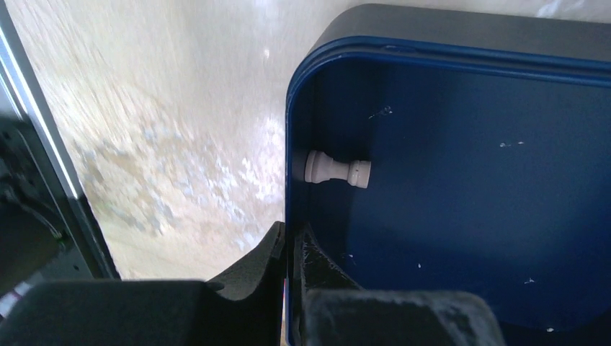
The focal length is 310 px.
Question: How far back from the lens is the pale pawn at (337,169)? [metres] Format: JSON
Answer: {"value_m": 0.156}

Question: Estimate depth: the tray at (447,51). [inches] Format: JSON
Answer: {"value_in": 3.2}

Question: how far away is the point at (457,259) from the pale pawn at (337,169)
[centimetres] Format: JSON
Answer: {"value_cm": 10.0}

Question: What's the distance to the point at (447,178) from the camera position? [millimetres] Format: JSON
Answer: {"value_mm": 160}

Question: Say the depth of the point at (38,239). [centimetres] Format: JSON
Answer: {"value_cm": 24.7}

